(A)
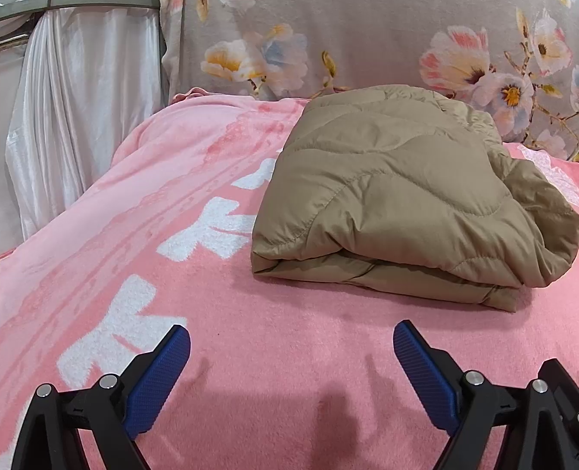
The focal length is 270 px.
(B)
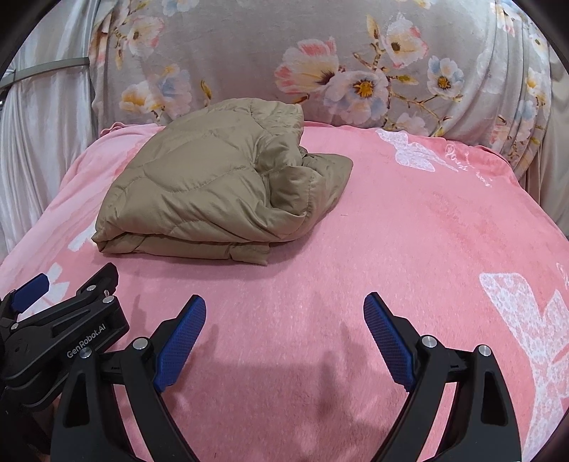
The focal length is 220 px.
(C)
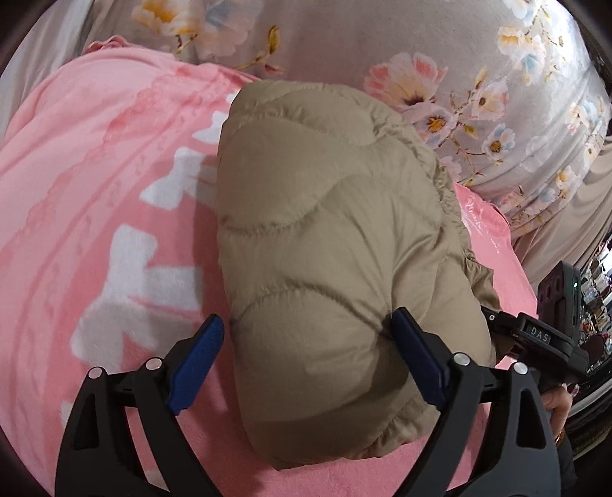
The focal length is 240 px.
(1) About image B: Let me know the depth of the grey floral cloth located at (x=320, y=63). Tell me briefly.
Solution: Roughly 0.459 m.
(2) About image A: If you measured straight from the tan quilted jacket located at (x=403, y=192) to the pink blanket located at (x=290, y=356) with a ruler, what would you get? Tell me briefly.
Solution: My estimate is 0.123 m.
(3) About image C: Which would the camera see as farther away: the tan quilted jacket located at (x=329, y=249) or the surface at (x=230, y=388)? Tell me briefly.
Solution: The surface at (x=230, y=388) lies farther out.
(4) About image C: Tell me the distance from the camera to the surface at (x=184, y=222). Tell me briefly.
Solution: 0.194 m from the camera.
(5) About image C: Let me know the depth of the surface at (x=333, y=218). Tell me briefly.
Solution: Roughly 0.110 m.
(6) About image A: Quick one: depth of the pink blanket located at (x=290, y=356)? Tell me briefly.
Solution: Somewhere near 0.151 m.
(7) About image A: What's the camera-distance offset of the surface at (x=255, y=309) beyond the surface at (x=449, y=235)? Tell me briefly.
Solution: by 0.051 m
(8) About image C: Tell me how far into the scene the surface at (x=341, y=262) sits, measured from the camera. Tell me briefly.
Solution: The surface at (x=341, y=262) sits about 0.103 m away.
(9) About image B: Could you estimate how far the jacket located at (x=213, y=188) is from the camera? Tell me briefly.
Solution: Somewhere near 0.170 m.
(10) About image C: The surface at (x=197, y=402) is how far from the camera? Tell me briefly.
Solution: It's 0.110 m away.
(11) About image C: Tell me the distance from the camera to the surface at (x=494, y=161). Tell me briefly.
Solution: Close to 0.615 m.
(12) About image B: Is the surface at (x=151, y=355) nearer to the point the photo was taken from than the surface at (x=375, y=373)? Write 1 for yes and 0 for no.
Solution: 1
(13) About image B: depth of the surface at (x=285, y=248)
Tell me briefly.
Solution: 0.225 m.
